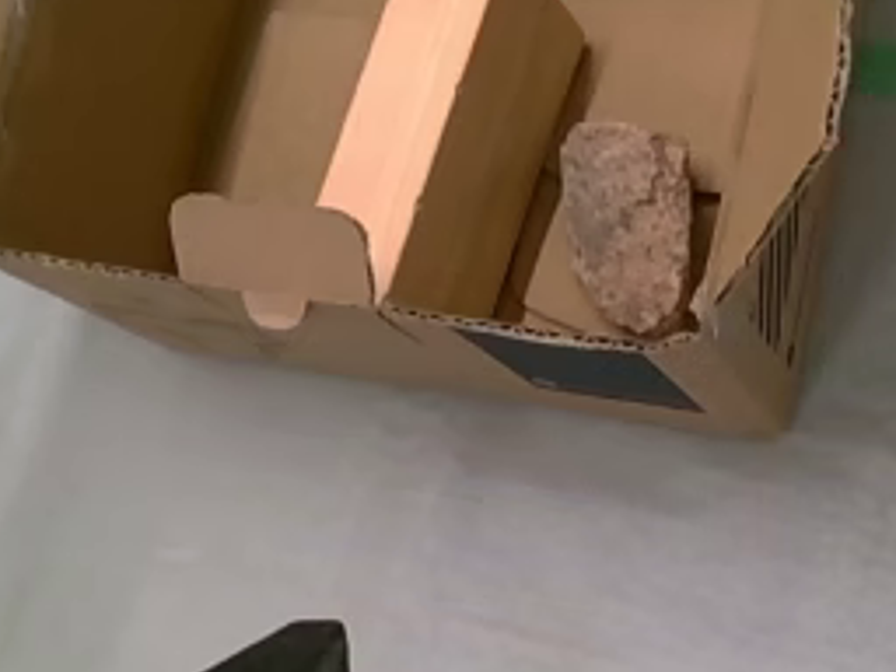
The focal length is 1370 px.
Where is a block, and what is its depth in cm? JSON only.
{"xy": [474, 54], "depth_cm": 39.3}
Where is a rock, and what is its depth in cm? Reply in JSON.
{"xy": [621, 169], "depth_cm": 40.5}
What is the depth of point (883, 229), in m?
0.41
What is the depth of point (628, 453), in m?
0.42
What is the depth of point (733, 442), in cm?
41.1
